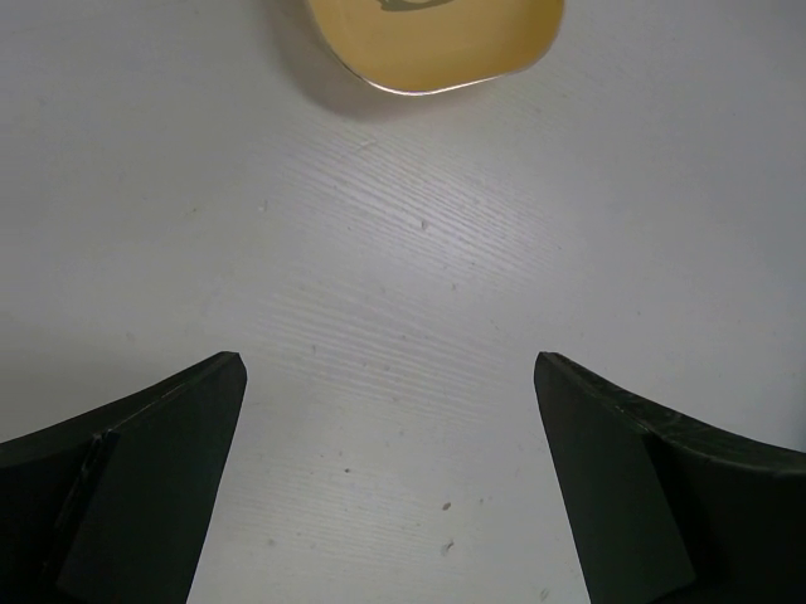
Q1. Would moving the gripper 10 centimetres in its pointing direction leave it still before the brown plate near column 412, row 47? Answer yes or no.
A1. Yes.

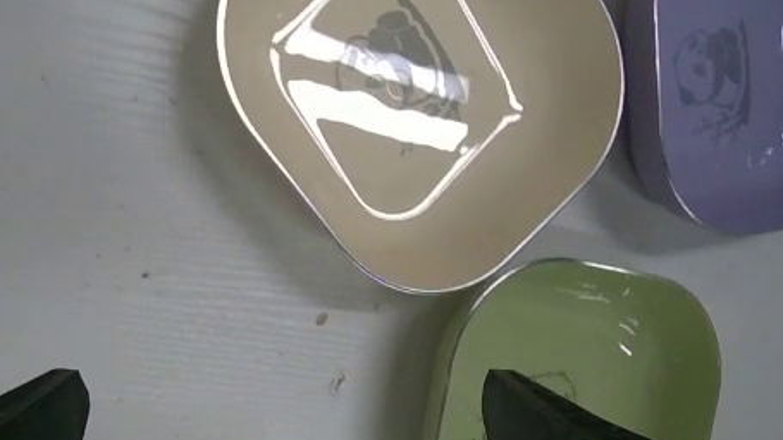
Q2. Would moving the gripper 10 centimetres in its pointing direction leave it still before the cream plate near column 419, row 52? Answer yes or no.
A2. Yes.

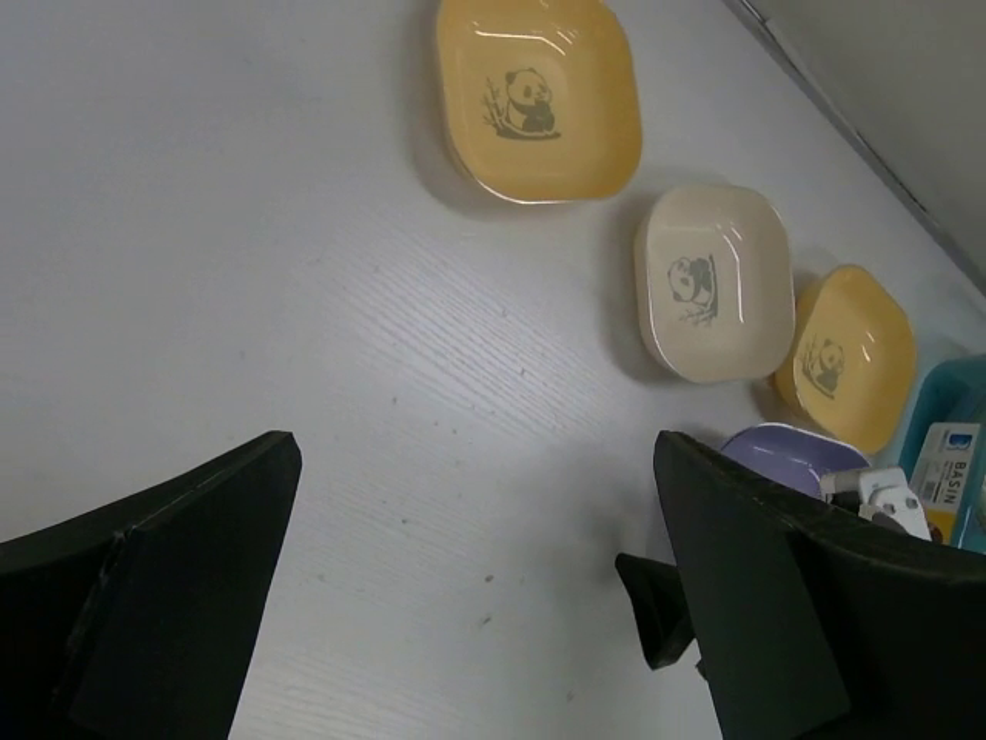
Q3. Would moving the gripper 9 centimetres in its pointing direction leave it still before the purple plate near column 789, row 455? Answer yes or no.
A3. Yes.

